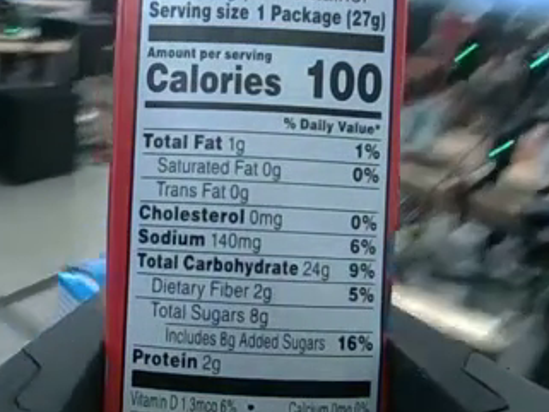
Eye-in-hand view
Distance of the point at <342, 98> from the lens? Tell me briefly.
=> About 8.1 centimetres from the camera.
What's the camera depth reading for the point at <187, 178>? Tell me briefly.
=> That's 7.7 centimetres.
If I'm looking through this camera, how far away is the point at <94, 359>? Tell me briefly.
=> That's 7.1 centimetres.
The point at <175, 153> vs the point at <16, 291>, which is nearer the lens? Tell me briefly.
=> Going with the point at <175, 153>.
If you measured straight from the point at <16, 291> to the point at <483, 173> with a ruler, what would you get? Tell me briefly.
=> Looks like 184.7 centimetres.
